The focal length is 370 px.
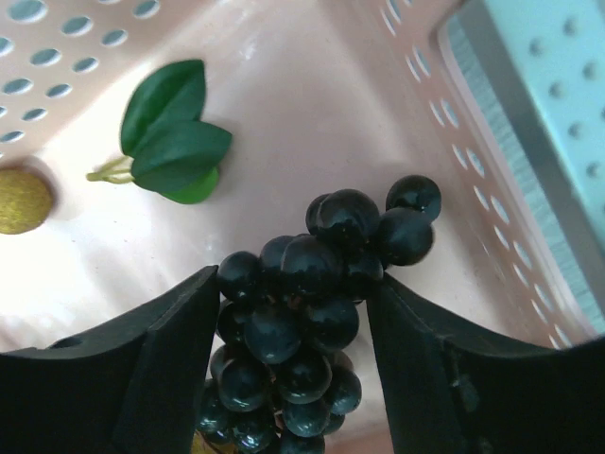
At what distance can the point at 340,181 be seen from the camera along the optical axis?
0.140 meters

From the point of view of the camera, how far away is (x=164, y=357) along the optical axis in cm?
9.0

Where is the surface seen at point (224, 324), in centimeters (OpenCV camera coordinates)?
(-2.6, 3.3, 13.1)

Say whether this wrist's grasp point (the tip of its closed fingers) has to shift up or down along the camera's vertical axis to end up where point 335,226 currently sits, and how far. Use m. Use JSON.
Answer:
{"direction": "up", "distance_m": 0.019}

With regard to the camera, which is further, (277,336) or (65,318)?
(65,318)

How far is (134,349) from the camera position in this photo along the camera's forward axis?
7.4cm

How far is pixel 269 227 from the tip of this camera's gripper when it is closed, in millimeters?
21

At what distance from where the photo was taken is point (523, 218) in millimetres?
83

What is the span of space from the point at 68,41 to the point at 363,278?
11.4 cm

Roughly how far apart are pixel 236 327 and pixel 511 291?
101 millimetres

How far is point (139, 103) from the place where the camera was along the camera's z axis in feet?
0.446

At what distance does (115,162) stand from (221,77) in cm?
5.8

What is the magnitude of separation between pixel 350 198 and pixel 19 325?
0.650ft

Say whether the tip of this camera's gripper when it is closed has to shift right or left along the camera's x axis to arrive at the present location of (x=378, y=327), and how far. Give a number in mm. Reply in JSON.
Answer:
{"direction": "right", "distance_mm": 30}

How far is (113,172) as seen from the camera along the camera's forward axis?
0.502ft

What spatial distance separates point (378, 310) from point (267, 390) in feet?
0.152

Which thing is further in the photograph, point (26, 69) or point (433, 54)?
point (26, 69)

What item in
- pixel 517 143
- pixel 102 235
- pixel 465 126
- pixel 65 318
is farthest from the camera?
pixel 65 318

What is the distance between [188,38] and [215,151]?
0.137 ft

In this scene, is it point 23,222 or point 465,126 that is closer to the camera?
point 465,126

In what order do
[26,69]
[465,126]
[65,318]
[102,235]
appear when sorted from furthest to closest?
[65,318], [102,235], [26,69], [465,126]

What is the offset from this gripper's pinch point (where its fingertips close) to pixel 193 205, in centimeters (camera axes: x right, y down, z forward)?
(-4.1, -2.8, 0.6)

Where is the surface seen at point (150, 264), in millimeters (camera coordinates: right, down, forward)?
(-67, 15, 169)

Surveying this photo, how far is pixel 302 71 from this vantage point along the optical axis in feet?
0.426

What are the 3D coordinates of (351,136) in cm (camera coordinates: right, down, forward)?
(1.9, -3.4, 13.4)

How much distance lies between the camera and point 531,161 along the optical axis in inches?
2.46

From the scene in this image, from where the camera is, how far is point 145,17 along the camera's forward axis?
0.389ft
